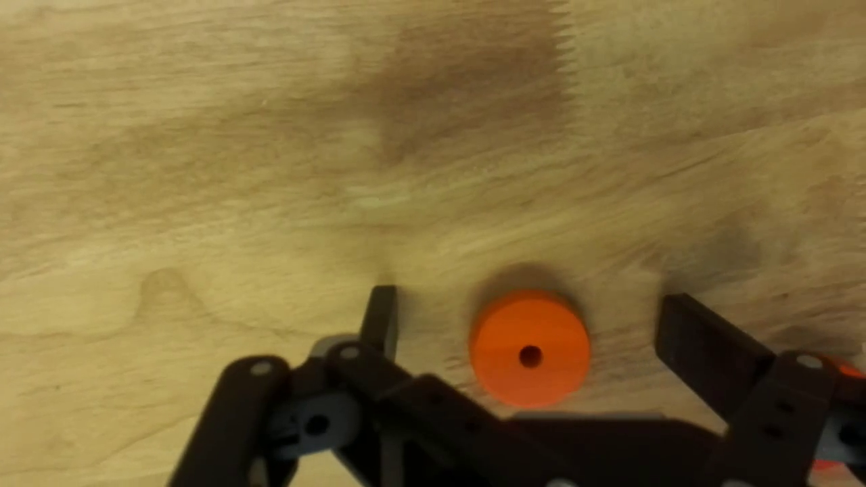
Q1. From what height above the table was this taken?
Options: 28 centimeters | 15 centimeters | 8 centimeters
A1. 15 centimeters

